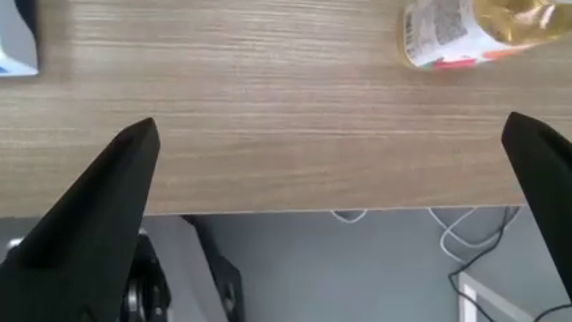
- Say whether point column 23, row 73 is located less than 630 mm from the camera that shot this. (yes/no)
- Yes.
- Find the distance between point column 19, row 169 and the camera. Answer in mm.
- 334 mm.
- Can you tell me whether point column 354, row 74 or point column 298, row 282 is closer to the camera?
- Point column 354, row 74.
- i need the depth for point column 286, row 272
Answer in mm.
- 1086 mm.
- Is point column 397, row 16 more distant from the camera than 600 mm? (yes/no)
- No.
- Estimate how far point column 298, row 282 lies from point column 395, row 258 in the physical scene. Answer in mm.
- 253 mm.
- What distance separates point column 395, row 258 from the camera? Answer in mm.
- 1113 mm.
